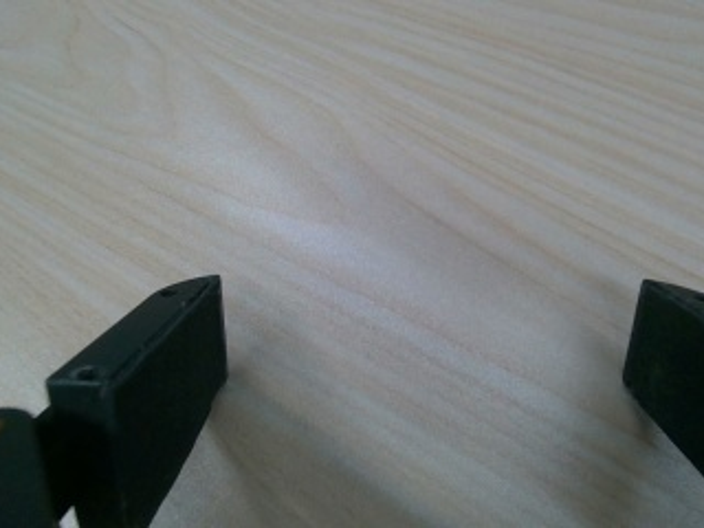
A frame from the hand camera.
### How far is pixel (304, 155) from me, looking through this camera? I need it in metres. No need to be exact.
0.13 meters

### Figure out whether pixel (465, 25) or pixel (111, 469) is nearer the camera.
pixel (111, 469)

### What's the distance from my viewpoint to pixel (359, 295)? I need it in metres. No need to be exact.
0.11 meters

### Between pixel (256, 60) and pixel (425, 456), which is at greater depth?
pixel (256, 60)

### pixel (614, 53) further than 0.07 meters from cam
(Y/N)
Y

